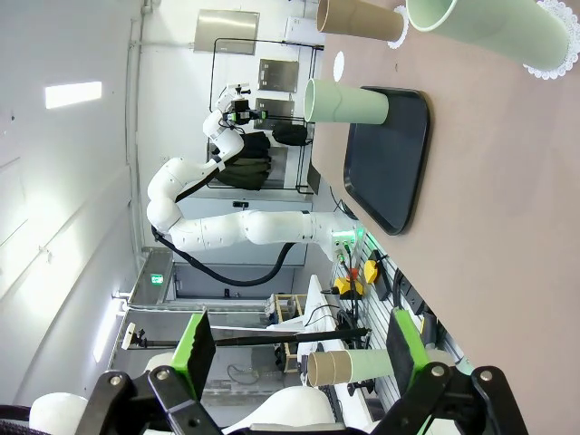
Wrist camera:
Assess if the point at (14, 203) is at a larger distance from the camera than the point at (152, 275). Write 1 for yes and 0 for no.
Answer: 0
Assess if the point at (395, 172) is at a larger distance from the camera than the point at (47, 71). Write 1 for yes and 0 for no.
Answer: 0
Assess if the point at (30, 341) is at a larger distance from the camera than the point at (123, 95). Write 1 for yes and 0 for no.
Answer: 0
What's the camera's distance to the point at (564, 198)?
Answer: 0.24 meters
How far is the point at (564, 198) away from the point at (47, 71)?
Answer: 2.77 meters
Calculate the distance from the point at (395, 172) to the point at (14, 203).
Answer: 2.23 meters
